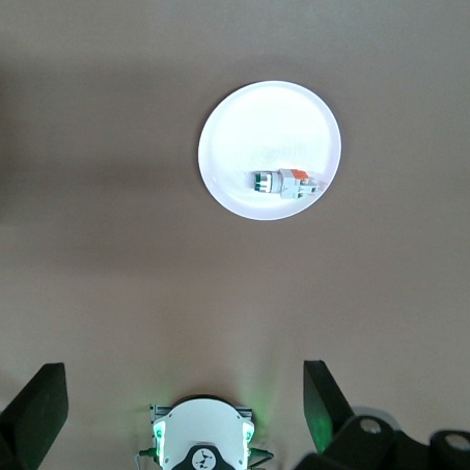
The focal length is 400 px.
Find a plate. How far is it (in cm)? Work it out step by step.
Pixel: (273, 125)
Endpoints: (198, 150), (339, 150)
Size in the image = 339 - 198 = 141 px
Actual size ≈ 18.4 cm
Depth = focal length * actual size / size in the image = 400 * 18.4 / 141 = 52.2 cm
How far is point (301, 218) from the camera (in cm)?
57.7
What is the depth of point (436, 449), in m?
0.094
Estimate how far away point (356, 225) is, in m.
0.583
